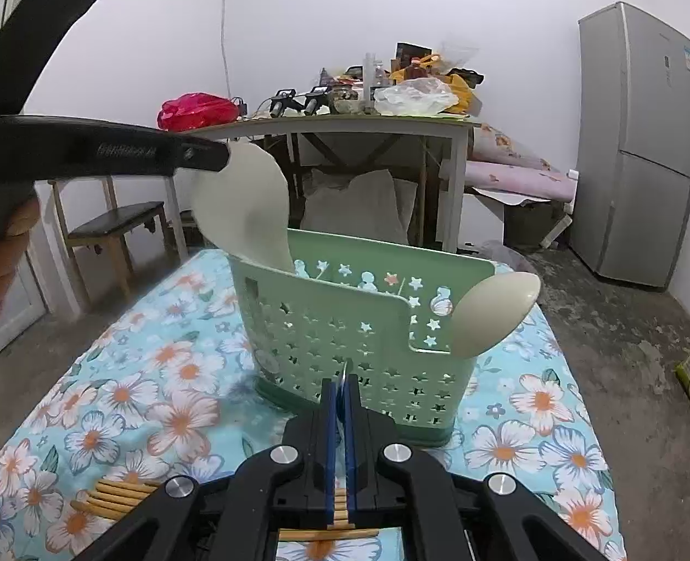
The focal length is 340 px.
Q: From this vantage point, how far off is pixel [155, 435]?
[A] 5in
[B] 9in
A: B
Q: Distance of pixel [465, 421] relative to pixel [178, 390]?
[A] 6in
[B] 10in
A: B
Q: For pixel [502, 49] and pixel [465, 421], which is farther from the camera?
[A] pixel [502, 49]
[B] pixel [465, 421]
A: A
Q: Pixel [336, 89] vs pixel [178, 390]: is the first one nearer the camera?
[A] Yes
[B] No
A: B
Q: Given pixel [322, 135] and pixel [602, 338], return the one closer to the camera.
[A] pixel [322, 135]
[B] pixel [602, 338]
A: B
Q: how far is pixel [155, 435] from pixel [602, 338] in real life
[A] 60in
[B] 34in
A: A
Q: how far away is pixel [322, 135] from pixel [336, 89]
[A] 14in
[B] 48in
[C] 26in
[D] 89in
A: C
